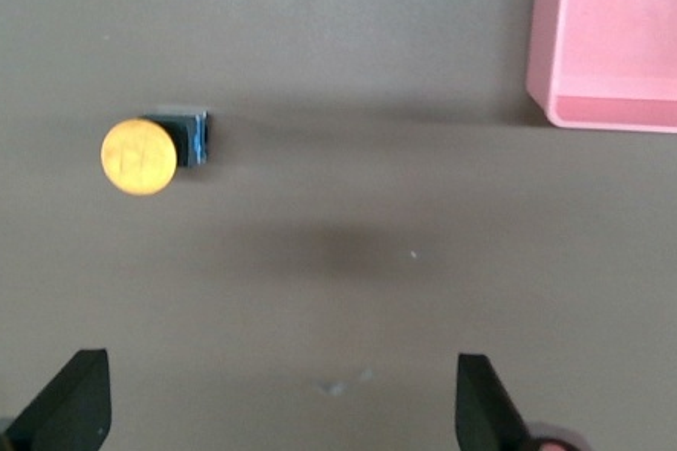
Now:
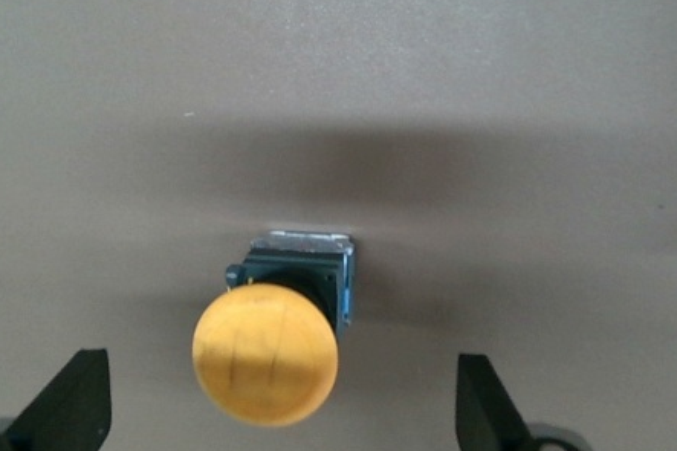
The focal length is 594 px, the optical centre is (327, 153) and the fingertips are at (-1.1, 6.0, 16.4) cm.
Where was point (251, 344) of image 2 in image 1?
[130, 149]
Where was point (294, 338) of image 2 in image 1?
[152, 146]
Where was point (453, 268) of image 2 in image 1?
[268, 130]
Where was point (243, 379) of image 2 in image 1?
[126, 168]
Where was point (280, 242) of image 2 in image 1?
[162, 114]
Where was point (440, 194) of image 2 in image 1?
[258, 87]
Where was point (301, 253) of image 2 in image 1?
[172, 116]
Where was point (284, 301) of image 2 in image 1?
[147, 127]
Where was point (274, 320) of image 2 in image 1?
[141, 135]
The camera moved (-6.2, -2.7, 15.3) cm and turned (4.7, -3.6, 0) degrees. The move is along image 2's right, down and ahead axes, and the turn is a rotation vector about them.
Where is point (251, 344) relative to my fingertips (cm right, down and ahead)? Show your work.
In image 1: (130, 149)
Lens distortion: small
With the camera's turn undone = (130, 149) rotated by (-4.7, 3.6, 0) degrees = (170, 197)
Disparity in y = 197 - 344 = -147 px
Pixels from centre = 197 - 153 = 44 px
Depth = (focal length × move down - pixels from centre × move ahead) / disparity = (594 × (-2.7) - 44 × 15.3) / (-147) = (-1603.8 - 673.2) / (-147) = -2277 / (-147) = 15.5 cm
Right of the camera = (x - centre x) × depth / focal length = (251 - 327) × 15.5 / 594 = -2.0 cm
Down from the camera = (y - centre y) × depth / focal length = (344 - 153) × 15.5 / 594 = 5.0 cm
From the fingertips = (right, down, depth) - fingertips = (-2.0, 5.0, 15.5) - (-1.1, 6.0, 16.4) = (-0.9, -1.0, -0.9) cm
Between the fingers? maybe
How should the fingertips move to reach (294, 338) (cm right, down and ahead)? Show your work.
In image 1: (152, 146)
Lens distortion: small
With the camera's turn undone = (152, 146) rotated by (-4.7, 3.6, 0) degrees = (192, 195)
Disparity in y = 195 - 338 = -143 px
Pixels from centre = 195 - 153 = 42 px
Depth = (focal length × move down - pixels from centre × move ahead) / disparity = (594 × (-2.7) - 42 × 15.3) / (-143) = (-1603.8 - 642.6) / (-143) = -2246.4 / (-143) = 15.7 cm
Right of the camera = (x - centre x) × depth / focal length = (294 - 327) × 15.7 / 594 = -0.9 cm
Down from the camera = (y - centre y) × depth / focal length = (338 - 153) × 15.7 / 594 = 4.9 cm
From the fingertips = (right, down, depth) - fingertips = (-0.9, 4.9, 15.7) - (-1.1, 6.0, 16.4) = (0.2, -1.1, -0.7) cm
Between the fingers? maybe
